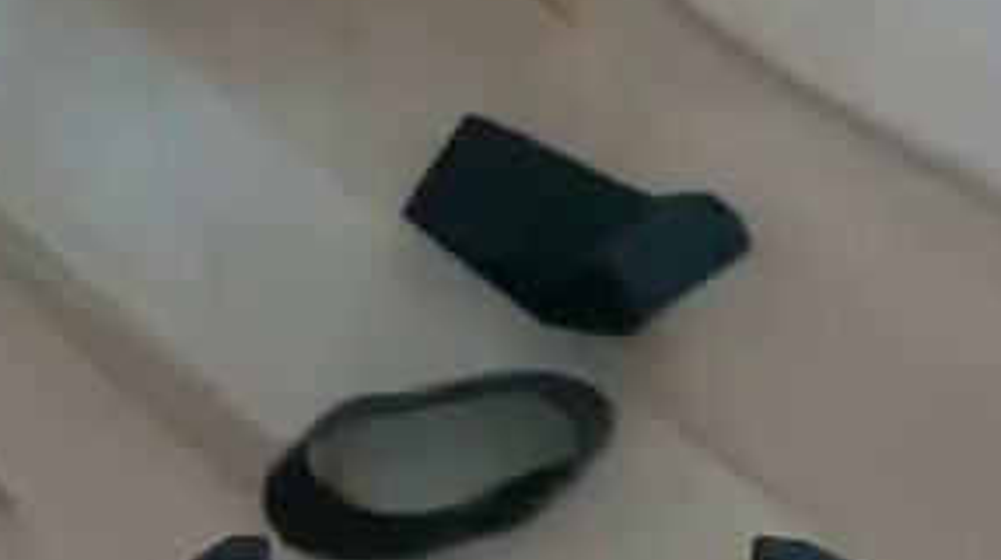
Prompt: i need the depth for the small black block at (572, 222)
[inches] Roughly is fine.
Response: 7

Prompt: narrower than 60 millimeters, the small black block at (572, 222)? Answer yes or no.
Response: Yes.

